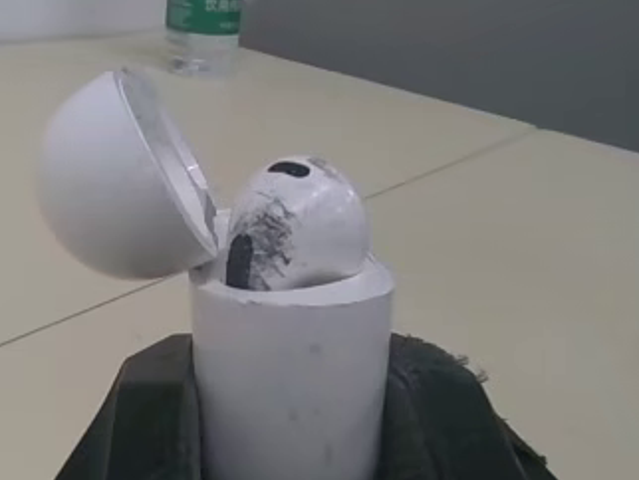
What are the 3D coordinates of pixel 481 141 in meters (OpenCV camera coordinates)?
(0.128, -0.078, 0.657)

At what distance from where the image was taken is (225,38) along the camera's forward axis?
2.296 feet

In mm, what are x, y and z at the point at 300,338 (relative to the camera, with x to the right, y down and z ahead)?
(-2, 9, 70)

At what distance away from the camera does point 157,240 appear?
7.3 centimetres

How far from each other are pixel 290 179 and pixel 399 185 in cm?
43.4

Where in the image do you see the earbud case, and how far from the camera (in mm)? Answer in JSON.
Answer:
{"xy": [288, 451], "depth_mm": 73}

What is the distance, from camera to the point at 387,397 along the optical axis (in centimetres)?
7.8

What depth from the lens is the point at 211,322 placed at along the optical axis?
7.3 centimetres

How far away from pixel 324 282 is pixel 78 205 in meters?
0.024

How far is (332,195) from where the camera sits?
75 millimetres

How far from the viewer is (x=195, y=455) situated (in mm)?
67

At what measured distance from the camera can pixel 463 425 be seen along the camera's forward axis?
0.232 ft

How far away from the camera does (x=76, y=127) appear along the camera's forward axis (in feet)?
0.238
